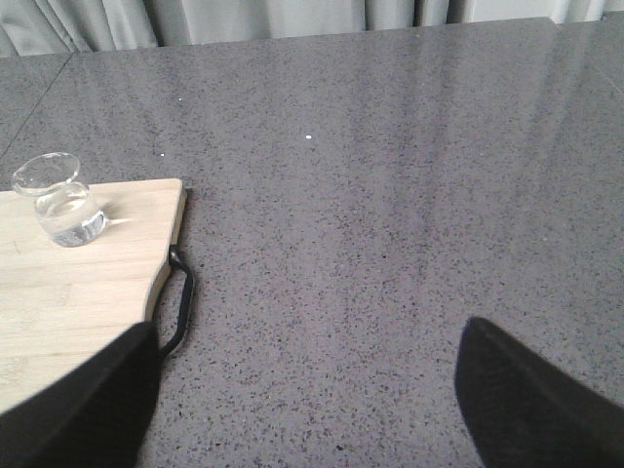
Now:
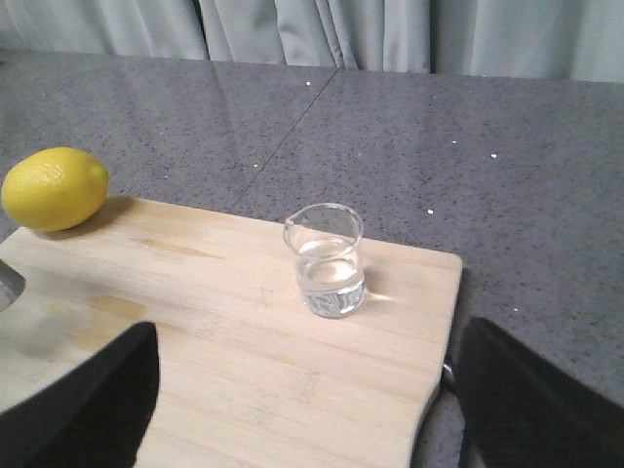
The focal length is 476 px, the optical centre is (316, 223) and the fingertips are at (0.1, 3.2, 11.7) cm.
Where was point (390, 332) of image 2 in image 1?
[127, 242]
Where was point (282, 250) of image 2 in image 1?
[30, 209]
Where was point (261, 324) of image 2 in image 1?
[17, 266]
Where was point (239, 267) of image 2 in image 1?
out of view
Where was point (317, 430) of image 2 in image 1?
[72, 318]
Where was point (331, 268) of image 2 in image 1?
[68, 206]
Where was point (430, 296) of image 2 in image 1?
[158, 210]
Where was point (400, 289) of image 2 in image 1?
[134, 211]
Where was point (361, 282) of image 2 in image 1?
[99, 213]
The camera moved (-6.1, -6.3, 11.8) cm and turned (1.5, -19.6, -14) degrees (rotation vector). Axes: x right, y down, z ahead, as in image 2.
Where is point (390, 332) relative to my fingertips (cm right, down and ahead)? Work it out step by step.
Same point in image 1: (127, 242)
Lens distortion: small
Without the rotation = (127, 242) rotated by (-1.5, 19.6, 14) degrees = (297, 229)
Shift in y = 229 - 332 = -103 px
Pixels from centre = 229 - 223 = 6 px
Depth = (focal length · move down - pixels from centre · move ahead) / shift = (476 · (-6.3) - 6 · 11.8) / (-103) = (-2998.8 - 70.8) / (-103) = -3069.6 / (-103) = 29.8 cm
Right of the camera = (x - centre x) · depth / focal length = (390 - 316) · 29.8 / 476 = 4.6 cm
Down from the camera = (y - centre y) · depth / focal length = (332 - 223) · 29.8 / 476 = 6.8 cm
From the fingertips = (right, down, depth) - fingertips = (4.6, 6.8, 29.8) - (0.1, 3.2, 11.7) = (4.5, 3.6, 18.1) cm
Would the fingertips close on that exact spot? no
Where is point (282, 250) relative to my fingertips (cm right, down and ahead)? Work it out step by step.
Same point in image 1: (30, 209)
Lens distortion: small
Without the rotation = (30, 209) rotated by (-1.5, 19.6, 14) degrees = (227, 181)
Shift in y = 181 - 250 = -69 px
Pixels from centre = 181 - 223 = -42 px
Depth = (focal length · move down - pixels from centre · move ahead) / shift = (476 · (-6.3) - (-42) · 11.8) / (-69) = (-2998.8 - (-495.6)) / (-69) = -2503.2 / (-69) = 36.3 cm
Right of the camera = (x - centre x) · depth / focal length = (282 - 316) · 36.3 / 476 = -2.6 cm
Down from the camera = (y - centre y) · depth / focal length = (250 - 223) · 36.3 / 476 = 2.1 cm
From the fingertips = (right, down, depth) - fingertips = (-2.6, 2.1, 36.3) - (0.1, 3.2, 11.7) = (-2.7, -1.1, 24.6) cm
Would the fingertips close on that exact spot? no
